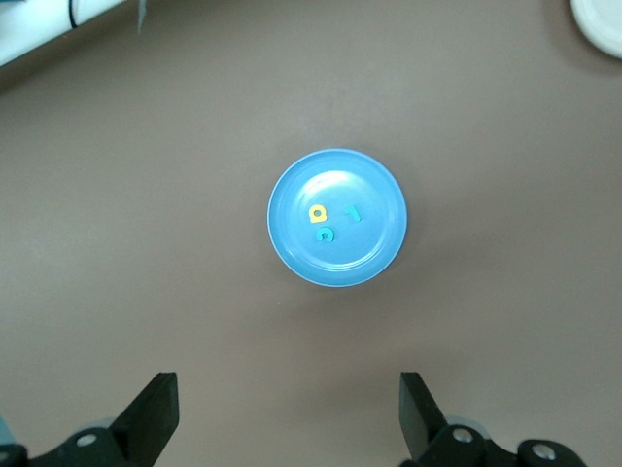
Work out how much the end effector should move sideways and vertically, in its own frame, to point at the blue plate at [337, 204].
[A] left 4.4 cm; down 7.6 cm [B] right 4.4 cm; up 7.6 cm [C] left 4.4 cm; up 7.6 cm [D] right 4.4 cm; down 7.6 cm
B
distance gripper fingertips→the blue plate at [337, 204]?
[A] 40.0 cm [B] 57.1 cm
A
